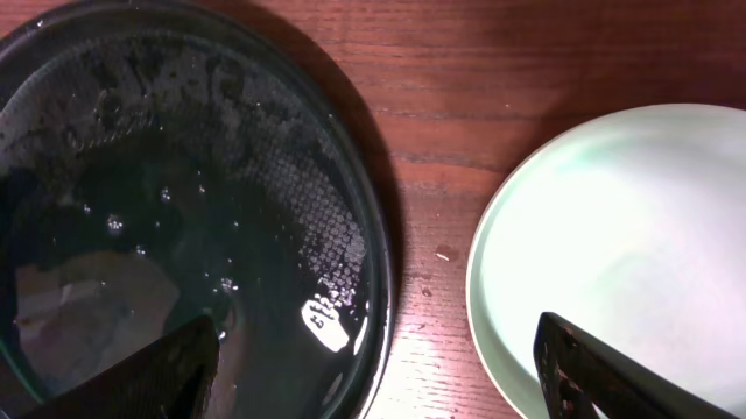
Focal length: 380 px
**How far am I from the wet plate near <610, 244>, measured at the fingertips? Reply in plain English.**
The Euclidean distance from the gripper fingertips to the wet plate near <610, 244> is 17.6cm.

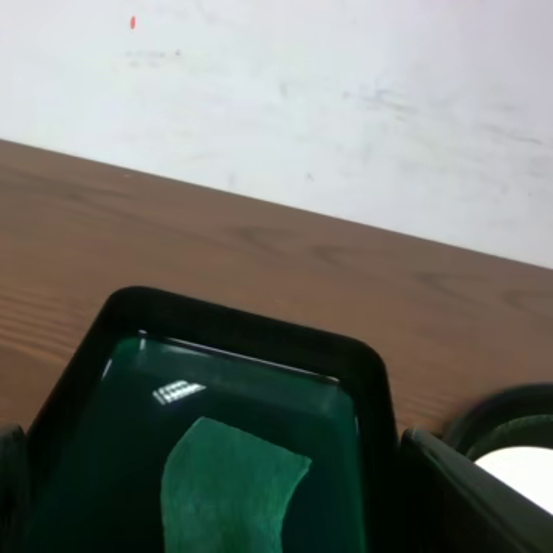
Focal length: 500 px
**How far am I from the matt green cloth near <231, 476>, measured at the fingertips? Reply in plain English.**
The Euclidean distance from the gripper fingertips to the matt green cloth near <231, 476> is 16.8cm.

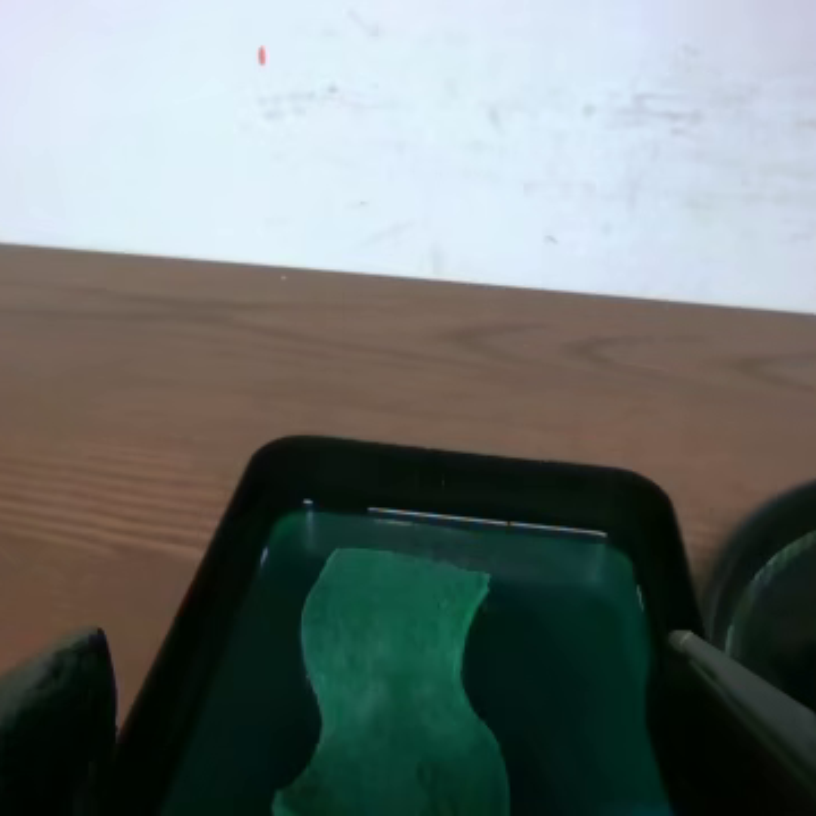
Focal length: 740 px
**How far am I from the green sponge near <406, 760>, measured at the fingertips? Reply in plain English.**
The Euclidean distance from the gripper fingertips to the green sponge near <406, 760> is 15.0cm.

